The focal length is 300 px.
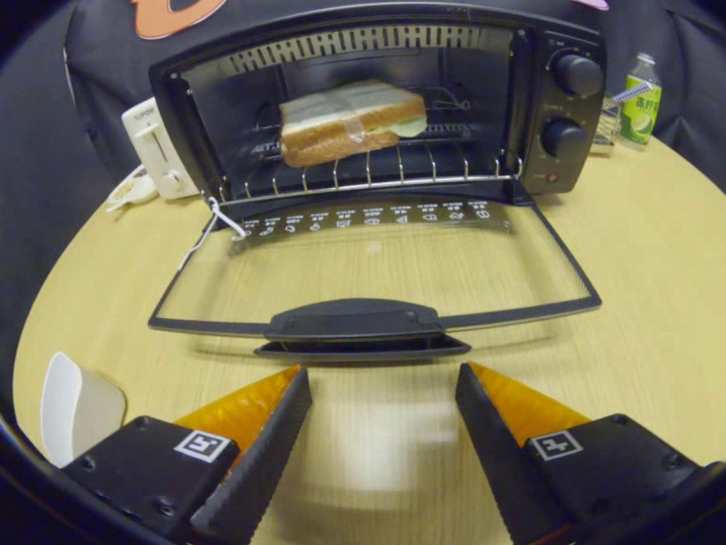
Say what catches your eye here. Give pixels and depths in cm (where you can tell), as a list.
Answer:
- door handle (356, 321): 14.1 cm
- sandwich (351, 122)

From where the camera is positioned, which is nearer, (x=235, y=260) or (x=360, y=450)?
(x=360, y=450)

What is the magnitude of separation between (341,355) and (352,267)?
0.087 m

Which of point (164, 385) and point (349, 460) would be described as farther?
point (164, 385)

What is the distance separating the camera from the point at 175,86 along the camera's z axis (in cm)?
14.2

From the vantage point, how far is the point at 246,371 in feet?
0.541

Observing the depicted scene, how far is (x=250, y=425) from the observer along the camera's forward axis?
0.305 ft

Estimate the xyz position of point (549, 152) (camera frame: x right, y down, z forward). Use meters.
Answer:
(0.134, -0.099, 0.174)

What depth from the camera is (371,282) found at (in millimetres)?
205

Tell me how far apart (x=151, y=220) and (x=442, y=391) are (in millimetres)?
384

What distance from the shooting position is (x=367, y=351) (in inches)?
5.74

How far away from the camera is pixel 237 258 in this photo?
235mm

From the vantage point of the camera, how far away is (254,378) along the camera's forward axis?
0.528ft

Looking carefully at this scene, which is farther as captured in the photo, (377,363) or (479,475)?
(377,363)

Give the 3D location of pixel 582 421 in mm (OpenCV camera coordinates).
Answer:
(77, 63, 75)

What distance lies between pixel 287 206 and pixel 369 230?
72 mm

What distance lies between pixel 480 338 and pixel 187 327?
16.9 centimetres

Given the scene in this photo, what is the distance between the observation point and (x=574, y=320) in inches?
6.19
